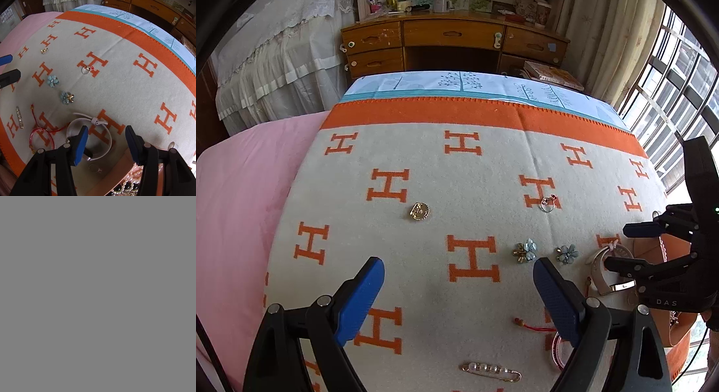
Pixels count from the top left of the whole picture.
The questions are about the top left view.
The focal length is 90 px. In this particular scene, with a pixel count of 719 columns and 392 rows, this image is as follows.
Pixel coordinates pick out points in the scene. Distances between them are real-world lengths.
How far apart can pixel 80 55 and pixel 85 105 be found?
0.103 m

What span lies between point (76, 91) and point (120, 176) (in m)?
0.143

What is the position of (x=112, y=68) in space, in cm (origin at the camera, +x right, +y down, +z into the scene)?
(2.5, -5.3, 16.0)

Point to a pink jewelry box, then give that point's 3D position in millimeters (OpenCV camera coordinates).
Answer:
[121,172], at (27, 92, 84)

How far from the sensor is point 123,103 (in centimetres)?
14.3

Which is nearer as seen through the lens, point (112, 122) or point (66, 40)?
point (112, 122)

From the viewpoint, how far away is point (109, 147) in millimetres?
123

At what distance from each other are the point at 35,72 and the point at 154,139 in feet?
0.907

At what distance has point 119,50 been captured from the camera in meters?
0.172

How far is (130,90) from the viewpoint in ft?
0.486

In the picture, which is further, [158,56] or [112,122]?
[158,56]

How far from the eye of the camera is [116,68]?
16.0cm

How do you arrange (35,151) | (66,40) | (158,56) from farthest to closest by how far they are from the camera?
(66,40) > (158,56) > (35,151)

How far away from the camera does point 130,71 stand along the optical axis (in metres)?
0.158

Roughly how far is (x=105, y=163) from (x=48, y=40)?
1.061 feet

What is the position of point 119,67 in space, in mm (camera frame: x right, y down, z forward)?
(38, -56, 161)

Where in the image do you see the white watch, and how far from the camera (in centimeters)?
[91, 132], 13.3 centimeters

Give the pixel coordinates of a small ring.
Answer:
(95, 168)

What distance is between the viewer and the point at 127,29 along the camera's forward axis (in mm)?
197

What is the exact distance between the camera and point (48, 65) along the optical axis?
0.566 ft
